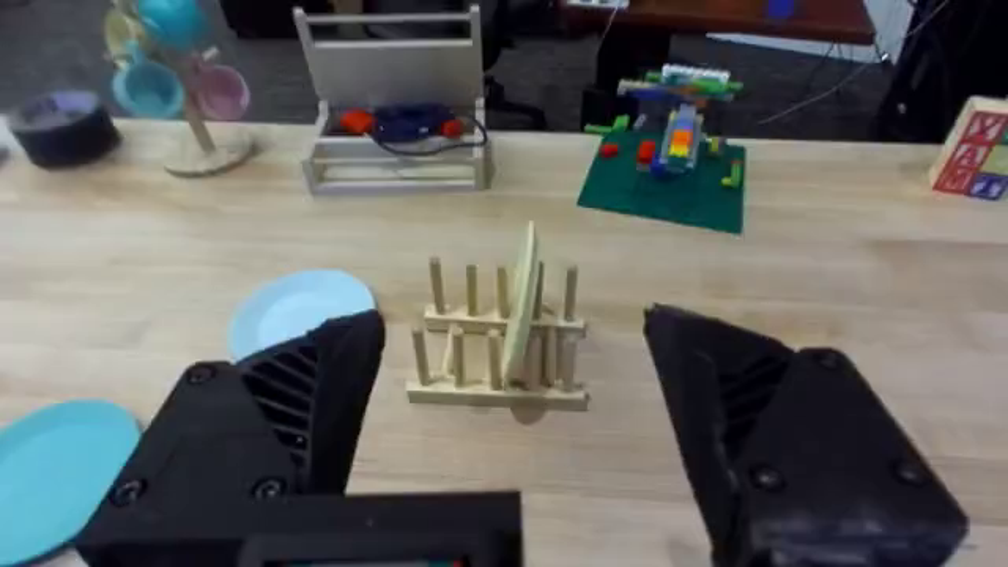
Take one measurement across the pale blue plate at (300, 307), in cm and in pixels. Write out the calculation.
Actual size ≈ 10.9 cm
Opposite edges: (228, 330), (359, 280)
Size in the image = sqrt((359 - 228)^2 + (330 - 280)^2) = 140 px
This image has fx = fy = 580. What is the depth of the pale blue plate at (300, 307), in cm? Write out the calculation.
Depth = focal length * actual size / size in the image = 580 * 10.9 / 140 = 45.2 cm
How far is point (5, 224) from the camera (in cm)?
57.3
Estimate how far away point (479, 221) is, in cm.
56.9
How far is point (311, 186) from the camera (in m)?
0.597
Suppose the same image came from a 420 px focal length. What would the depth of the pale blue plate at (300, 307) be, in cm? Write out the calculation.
Depth = focal length * actual size / size in the image = 420 * 10.9 / 140 = 32.7 cm
